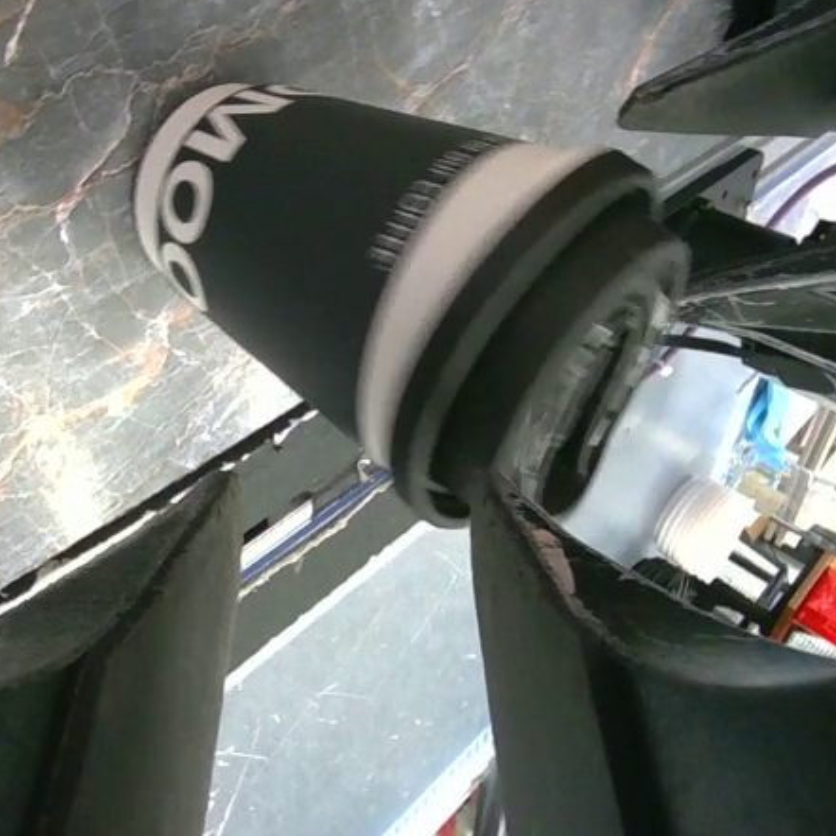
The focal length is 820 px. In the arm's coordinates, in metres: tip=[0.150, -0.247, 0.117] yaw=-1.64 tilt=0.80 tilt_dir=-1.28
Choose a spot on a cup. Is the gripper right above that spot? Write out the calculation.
Cup: pixel (322, 241)
Spot straight below the gripper: (56, 277)
Error right in the image ≈ 0.023 m
Error up in the image ≈ 0.031 m
Image right, in the arm's axes = (cos(yaw), sin(yaw)) = (cos(-1.64), sin(-1.64)) = (-0.069, -0.998)
Image up, in the arm's axes = (-sin(yaw), cos(yaw)) = (0.998, -0.069)
Move = error right × image right + error up × image up = 0.023 × (-0.069, -0.998) + 0.031 × (0.998, -0.069) = (0.029, -0.025) m
Target = tip + move = (0.150, -0.247) + (0.029, -0.025) = (0.179, -0.272) m
Length of the move = √(0.029² + (-0.025)²) = 0.038 m
Lined up (within 0.02 m)? 0.038 ≥ 0.02, so no
